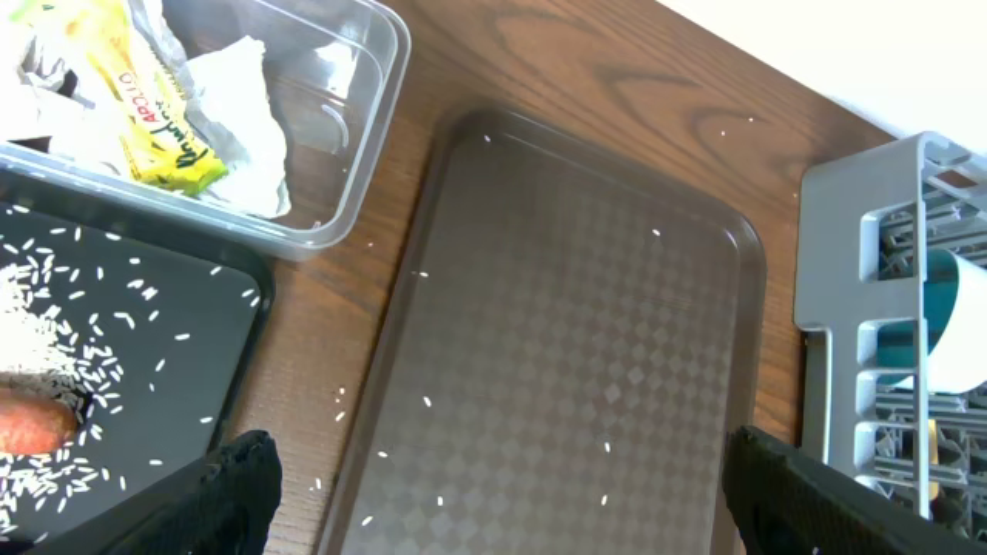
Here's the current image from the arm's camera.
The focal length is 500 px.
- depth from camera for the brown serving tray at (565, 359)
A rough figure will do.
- About 360 millimetres.
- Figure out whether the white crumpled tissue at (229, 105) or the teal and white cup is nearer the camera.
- Pretty sure it's the white crumpled tissue.
